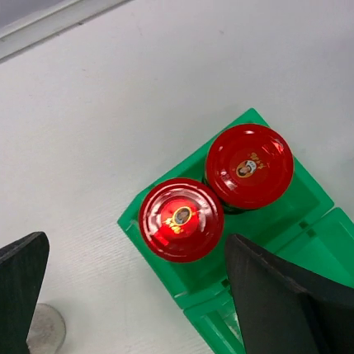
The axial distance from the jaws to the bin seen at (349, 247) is 7.8 cm.
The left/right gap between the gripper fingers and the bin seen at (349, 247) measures 19.5 cm to the right.
